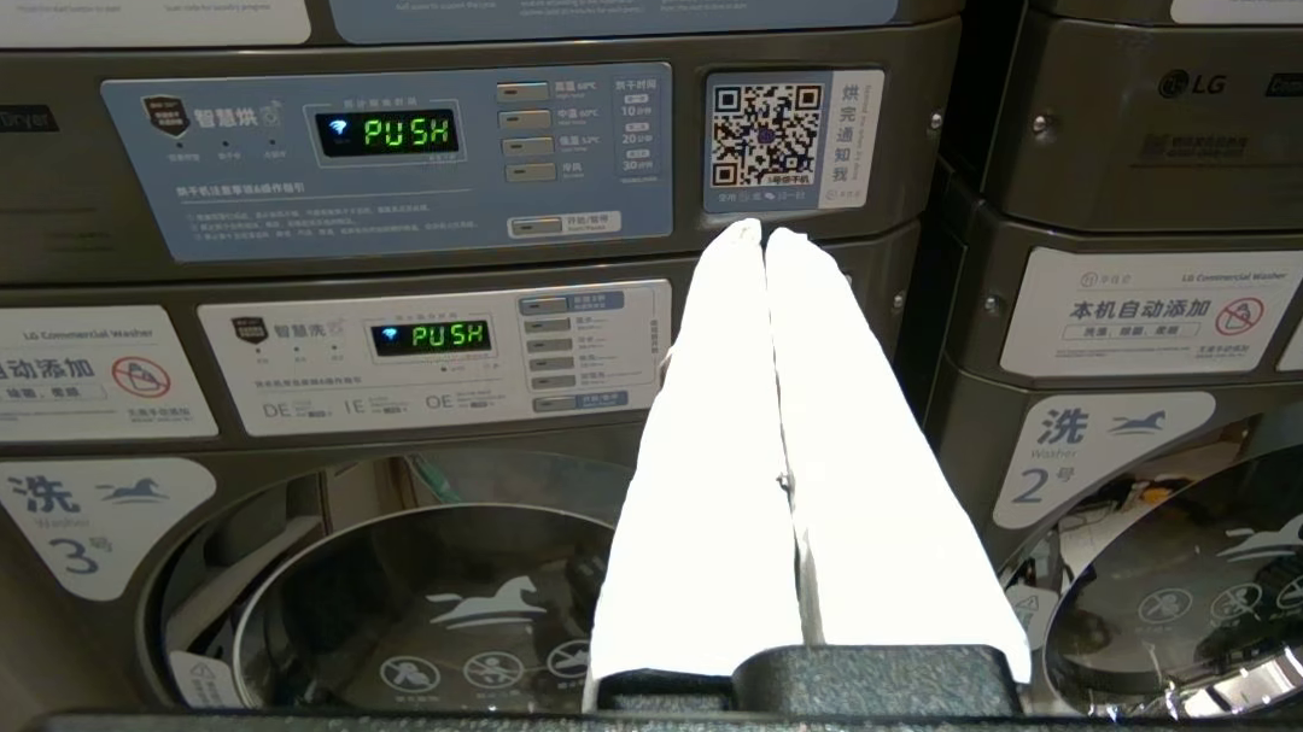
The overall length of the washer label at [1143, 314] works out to 193 mm.
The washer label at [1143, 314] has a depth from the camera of 548 mm.
